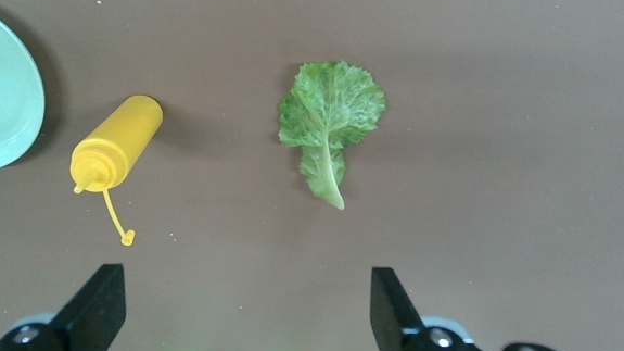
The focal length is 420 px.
Which direction in the camera image, left or right, would you advise sending the gripper so it ends up nearer the green lettuce leaf at [333, 105]?
right
If the frame were rotated by two half-turns, where would the yellow squeeze bottle at [104, 159] sit relative to the green lettuce leaf at [333, 105], right or left?
left
If the image were rotated by two quarter turns, would the yellow squeeze bottle at [104, 159] sit on the right or left?
right
